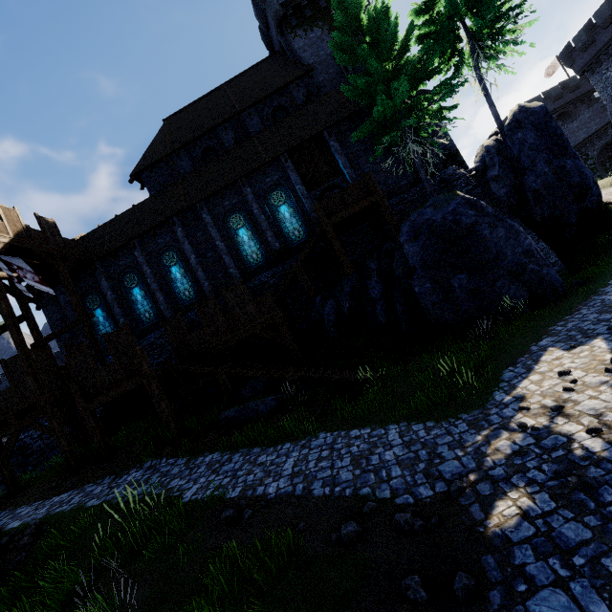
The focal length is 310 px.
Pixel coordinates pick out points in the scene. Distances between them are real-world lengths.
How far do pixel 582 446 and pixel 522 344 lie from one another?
19.1ft

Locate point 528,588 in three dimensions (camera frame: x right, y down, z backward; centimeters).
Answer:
(244, 310, -336)

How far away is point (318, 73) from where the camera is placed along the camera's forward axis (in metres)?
22.2

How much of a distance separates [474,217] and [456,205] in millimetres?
916

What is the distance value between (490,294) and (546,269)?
2.45 metres

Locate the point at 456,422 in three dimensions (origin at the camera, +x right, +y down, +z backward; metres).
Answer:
(3.61, 2.78, -7.33)

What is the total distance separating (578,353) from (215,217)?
1860 centimetres

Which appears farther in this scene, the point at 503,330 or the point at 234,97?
the point at 234,97

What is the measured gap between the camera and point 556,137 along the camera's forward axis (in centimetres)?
1569

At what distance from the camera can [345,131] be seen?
18.8 metres

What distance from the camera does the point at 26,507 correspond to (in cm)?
1091

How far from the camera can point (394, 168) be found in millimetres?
16703

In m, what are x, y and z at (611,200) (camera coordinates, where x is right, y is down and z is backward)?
(17.00, -5.88, -17.03)

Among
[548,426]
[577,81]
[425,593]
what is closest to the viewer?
[425,593]

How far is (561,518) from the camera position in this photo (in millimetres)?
3908

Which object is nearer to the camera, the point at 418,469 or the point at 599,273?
the point at 418,469

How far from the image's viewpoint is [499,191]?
15844 mm

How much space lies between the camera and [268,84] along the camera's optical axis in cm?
2286

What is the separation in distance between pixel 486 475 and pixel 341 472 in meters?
2.91

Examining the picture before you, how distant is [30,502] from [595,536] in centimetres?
1618

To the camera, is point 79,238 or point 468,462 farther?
point 79,238

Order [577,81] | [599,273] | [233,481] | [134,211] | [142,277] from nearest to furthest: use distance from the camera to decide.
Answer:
[233,481], [599,273], [142,277], [134,211], [577,81]

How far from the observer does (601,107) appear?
116ft
